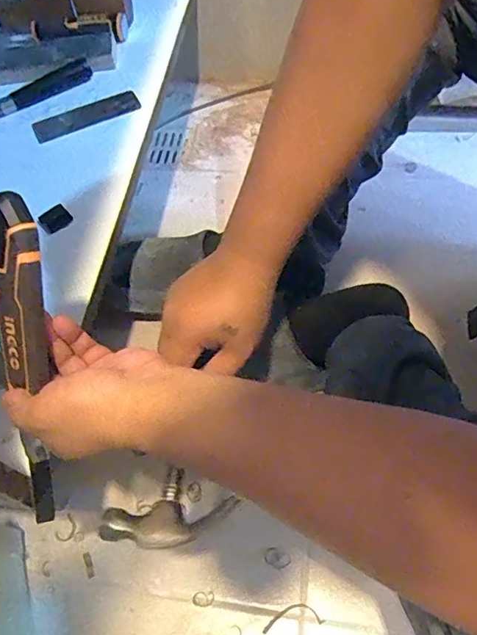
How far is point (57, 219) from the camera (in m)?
0.530
